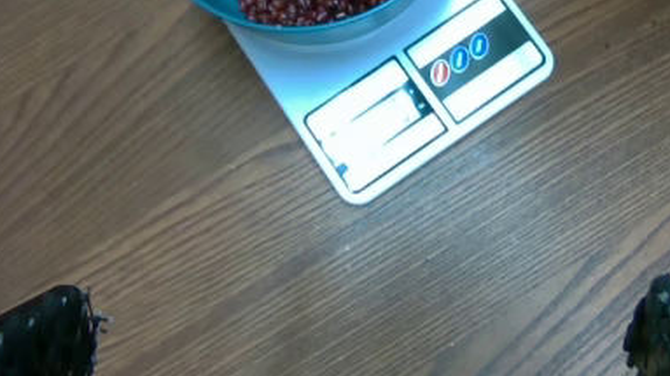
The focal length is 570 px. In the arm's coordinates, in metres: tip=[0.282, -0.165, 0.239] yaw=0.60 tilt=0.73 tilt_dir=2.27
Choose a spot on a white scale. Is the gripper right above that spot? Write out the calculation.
White scale: pixel (385, 93)
Spot straight below the gripper: (403, 288)
Error right in the picture ≈ -0.009 m
Error up in the picture ≈ 0.113 m
Picture right, in the arm's axes = (cos(yaw), sin(yaw)) = (cos(0.60), sin(0.60)) = (0.825, 0.565)
Picture up, in the arm's axes = (-sin(yaw), cos(yaw)) = (-0.565, 0.825)
Move = error right × picture right + error up × picture up = -0.009 × (0.825, 0.565) + 0.113 × (-0.565, 0.825) = (-0.071, 0.088) m
New position = tip + move = (0.282, -0.165) + (-0.071, 0.088) = (0.211, -0.077) m
Distance to move = √((-0.071)² + 0.088²) = 0.113 m
Lined up (within 0.02 m)? 0.113 ≥ 0.02, so no
